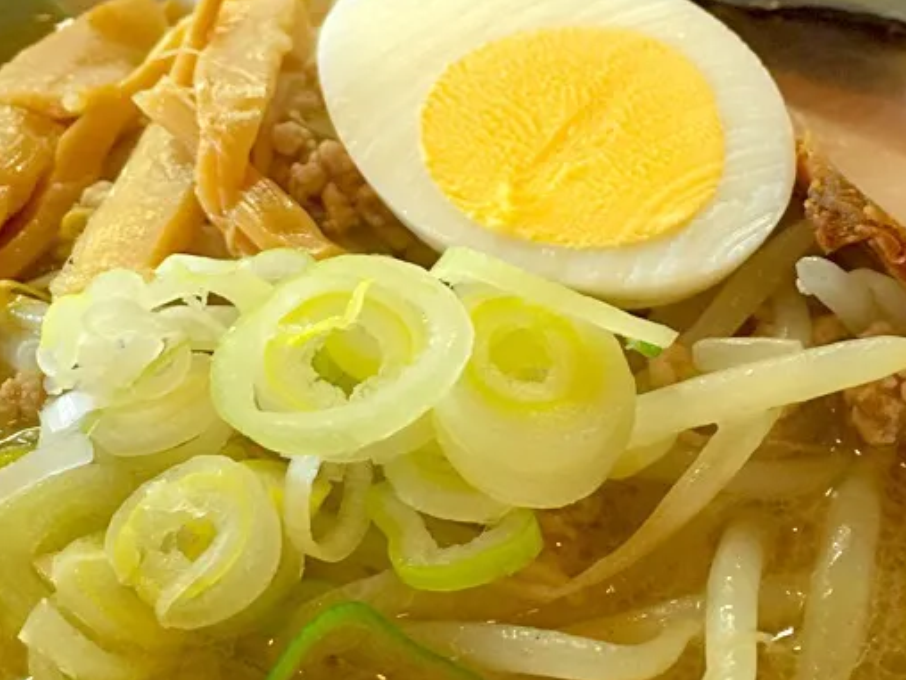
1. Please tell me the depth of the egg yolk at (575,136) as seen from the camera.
0.23m
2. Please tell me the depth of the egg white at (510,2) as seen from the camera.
0.24m
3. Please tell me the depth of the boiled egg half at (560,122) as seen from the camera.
0.23m
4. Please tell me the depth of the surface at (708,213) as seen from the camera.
0.22m
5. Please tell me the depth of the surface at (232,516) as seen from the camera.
0.18m
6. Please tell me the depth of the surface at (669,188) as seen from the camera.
0.22m
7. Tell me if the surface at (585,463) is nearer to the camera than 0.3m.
Yep
